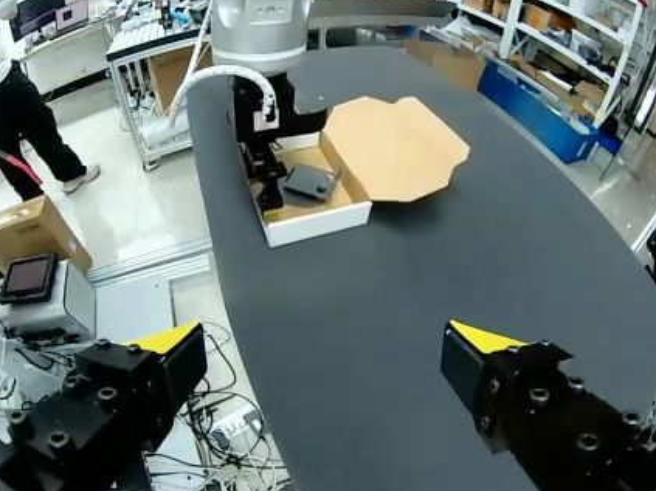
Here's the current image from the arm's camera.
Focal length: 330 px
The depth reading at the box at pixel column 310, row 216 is 42 cm.
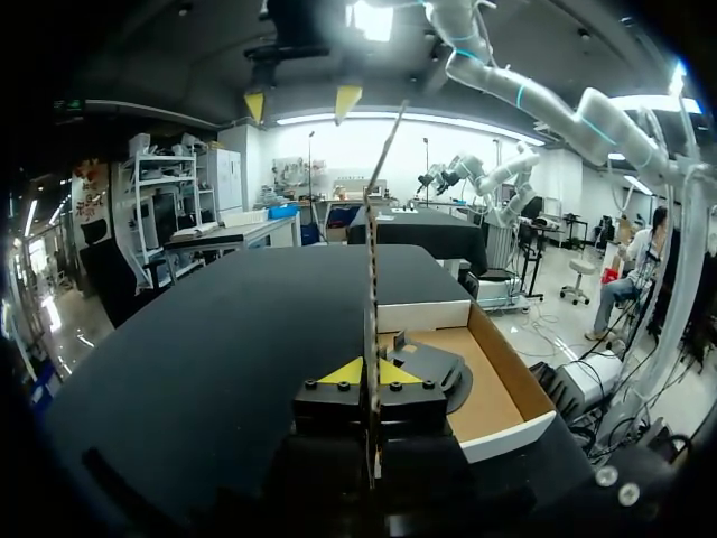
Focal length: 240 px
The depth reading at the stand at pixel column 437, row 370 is 22 cm.
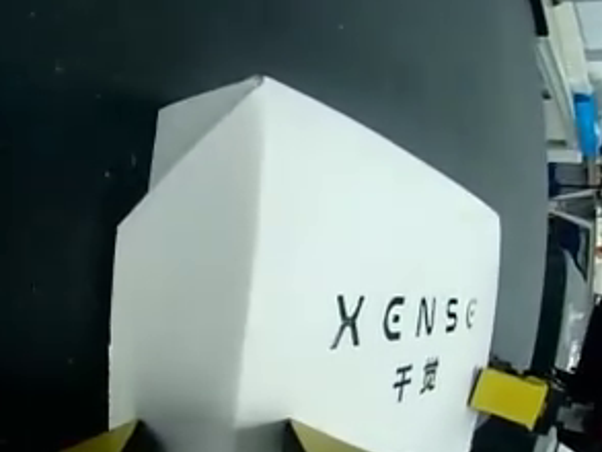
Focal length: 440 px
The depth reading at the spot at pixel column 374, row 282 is 14 cm.
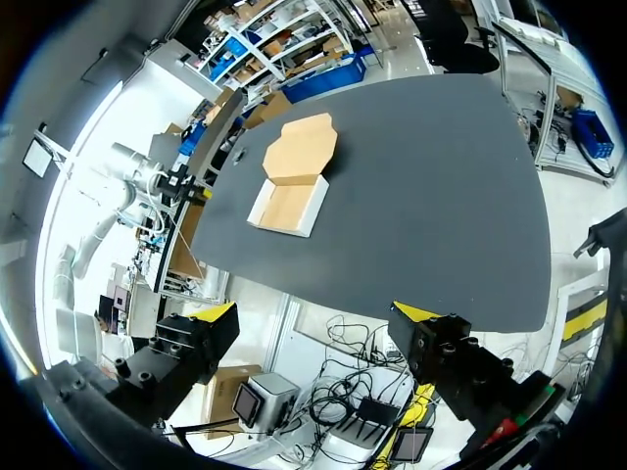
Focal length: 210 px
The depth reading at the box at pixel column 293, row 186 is 56 cm.
